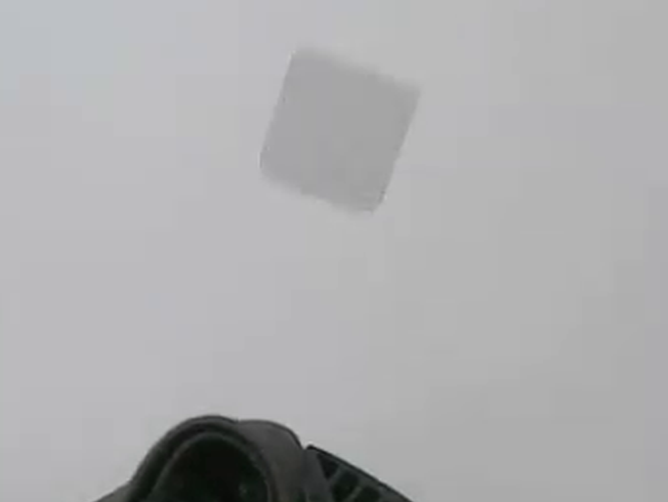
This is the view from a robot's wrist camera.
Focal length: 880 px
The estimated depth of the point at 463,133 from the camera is 39.2 cm.
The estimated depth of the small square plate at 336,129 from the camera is 38.8 cm.
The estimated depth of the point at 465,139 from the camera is 39.2 cm.
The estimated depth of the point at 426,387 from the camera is 42.6 cm.
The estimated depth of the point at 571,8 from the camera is 38.6 cm.
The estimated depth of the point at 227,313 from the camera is 41.5 cm.
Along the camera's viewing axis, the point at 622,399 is 42.5 cm out.
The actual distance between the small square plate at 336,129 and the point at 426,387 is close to 13.3 cm.
